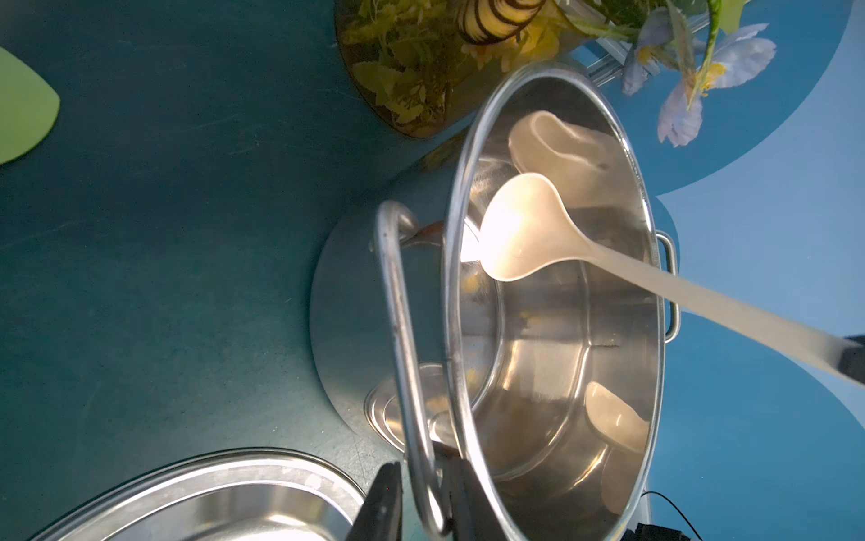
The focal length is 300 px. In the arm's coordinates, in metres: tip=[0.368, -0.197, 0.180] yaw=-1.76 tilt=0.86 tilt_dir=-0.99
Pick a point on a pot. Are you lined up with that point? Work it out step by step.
Pot: at (500, 352)
Where the gripper would land if it went straight down: (283, 369)
Error right in the picture ≈ 0.232 m
Error up in the picture ≈ -0.008 m (measured parallel to the ground, though from here the point appears above the landing spot)
Picture right, in the arm's axes = (cos(yaw), sin(yaw)) = (cos(-1.76), sin(-1.76)) = (-0.188, -0.982)
Picture up, in the arm's axes = (-sin(yaw), cos(yaw)) = (0.982, -0.188)
Move = error right × picture right + error up × picture up = 0.232 × (-0.188, -0.982) + (-0.008) × (0.982, -0.188) = (-0.051, -0.226) m
Goal = tip + move = (0.368, -0.197) + (-0.051, -0.226) = (0.317, -0.423) m
Distance to move = √((-0.051)² + (-0.226)²) = 0.232 m
Lined up (within 0.02 m)? 0.232 ≥ 0.02, so no
